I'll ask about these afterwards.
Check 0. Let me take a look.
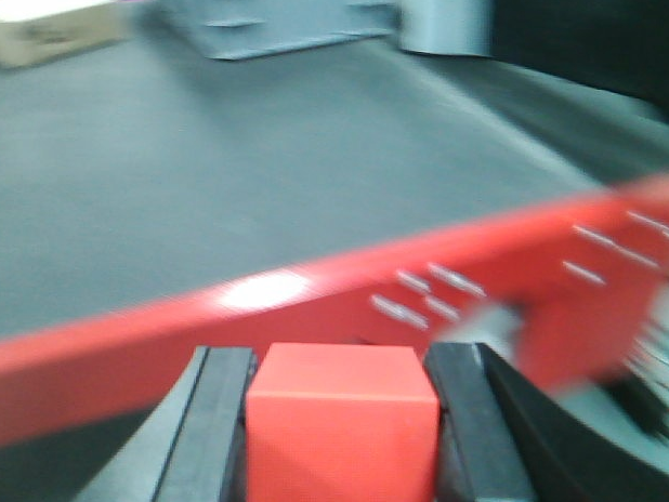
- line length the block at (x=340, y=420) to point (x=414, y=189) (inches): 23.6
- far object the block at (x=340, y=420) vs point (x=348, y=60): point (x=348, y=60)
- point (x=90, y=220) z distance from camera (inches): 24.8
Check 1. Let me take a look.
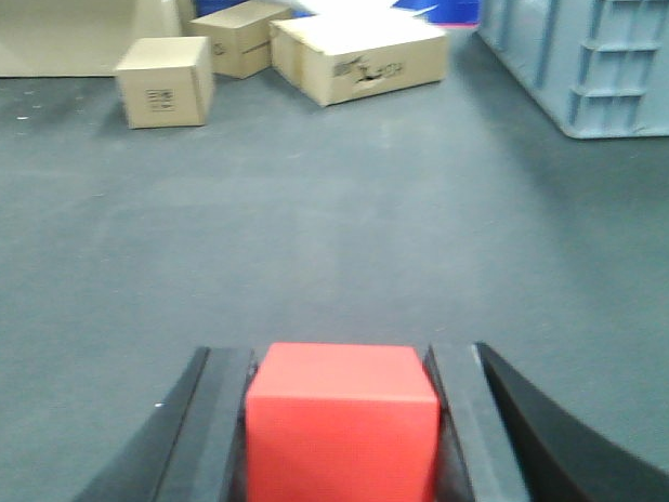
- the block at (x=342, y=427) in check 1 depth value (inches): 3.6
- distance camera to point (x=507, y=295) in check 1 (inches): 20.2
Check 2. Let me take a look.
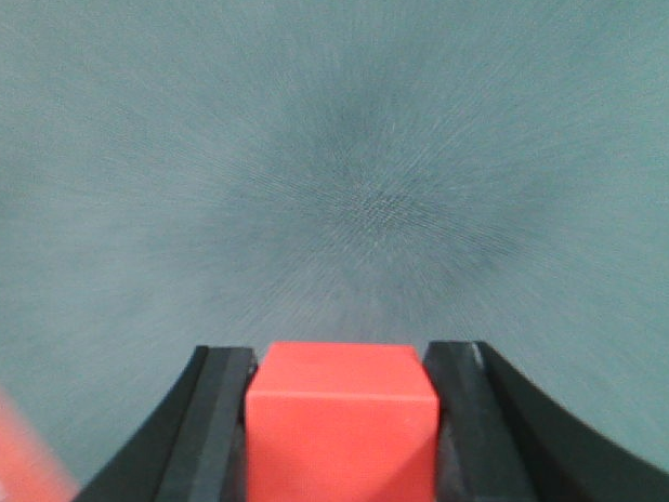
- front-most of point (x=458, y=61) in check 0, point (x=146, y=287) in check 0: point (x=146, y=287) in check 0
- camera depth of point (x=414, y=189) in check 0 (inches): 26.6
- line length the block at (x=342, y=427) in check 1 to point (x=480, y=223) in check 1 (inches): 21.4
